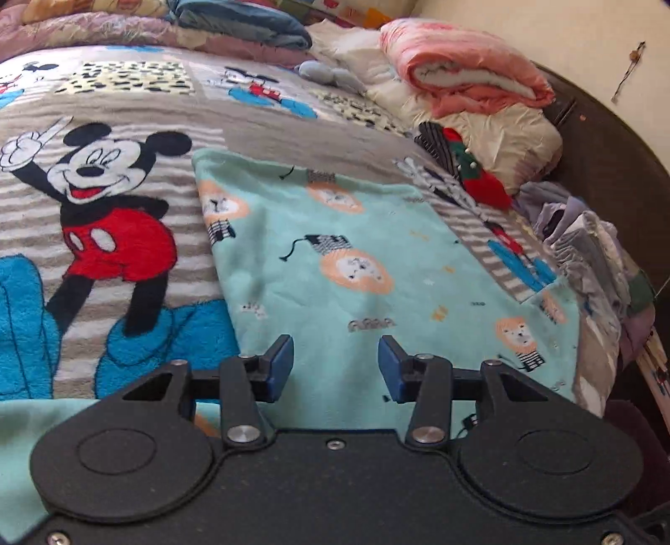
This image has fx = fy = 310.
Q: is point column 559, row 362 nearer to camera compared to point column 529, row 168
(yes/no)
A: yes
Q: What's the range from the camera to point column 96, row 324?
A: 13.5 cm
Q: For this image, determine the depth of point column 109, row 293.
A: 15.1 cm
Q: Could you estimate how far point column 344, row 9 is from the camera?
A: 129.7 cm
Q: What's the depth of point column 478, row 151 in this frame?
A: 81.4 cm
